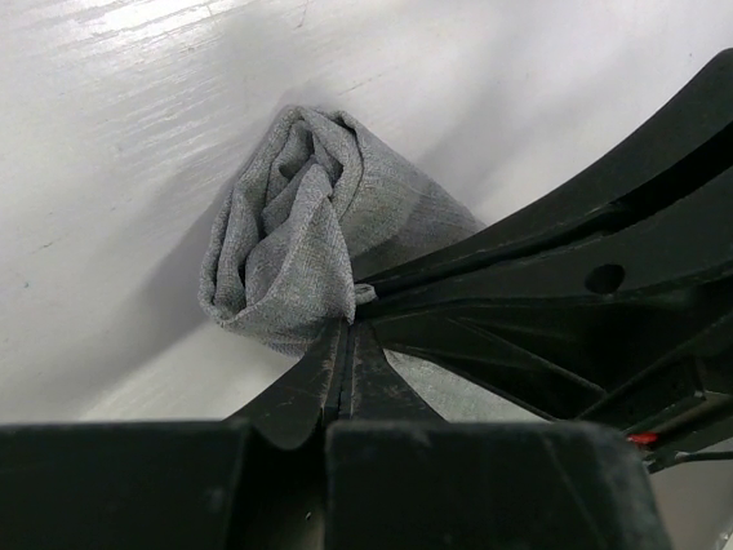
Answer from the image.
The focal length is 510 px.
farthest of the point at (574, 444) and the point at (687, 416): the point at (687, 416)
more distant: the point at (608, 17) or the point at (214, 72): the point at (608, 17)
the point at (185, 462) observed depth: 3.3 cm
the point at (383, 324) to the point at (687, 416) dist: 8.2 cm
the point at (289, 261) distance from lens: 13.4 cm
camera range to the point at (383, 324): 15.0 cm
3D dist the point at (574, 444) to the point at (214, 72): 14.3 cm
